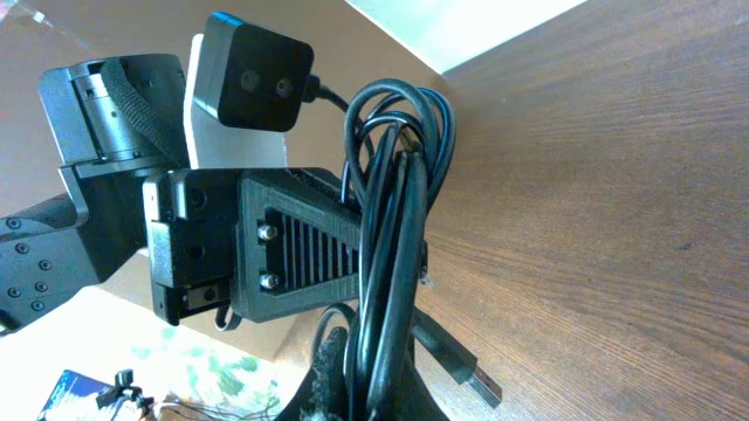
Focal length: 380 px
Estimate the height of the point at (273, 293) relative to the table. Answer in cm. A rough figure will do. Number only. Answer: 24
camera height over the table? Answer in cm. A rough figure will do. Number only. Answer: 27
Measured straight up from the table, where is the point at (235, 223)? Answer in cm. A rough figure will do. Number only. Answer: 26
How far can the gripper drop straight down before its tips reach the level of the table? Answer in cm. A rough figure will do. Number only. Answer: 22
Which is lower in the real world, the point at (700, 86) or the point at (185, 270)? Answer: point at (700, 86)
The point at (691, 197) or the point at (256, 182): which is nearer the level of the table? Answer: point at (691, 197)
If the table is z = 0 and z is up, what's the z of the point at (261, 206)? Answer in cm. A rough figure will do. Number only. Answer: 26
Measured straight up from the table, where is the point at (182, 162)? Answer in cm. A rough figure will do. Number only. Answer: 30
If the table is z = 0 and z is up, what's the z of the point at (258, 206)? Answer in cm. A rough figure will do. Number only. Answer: 26
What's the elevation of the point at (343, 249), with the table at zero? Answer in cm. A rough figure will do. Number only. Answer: 22
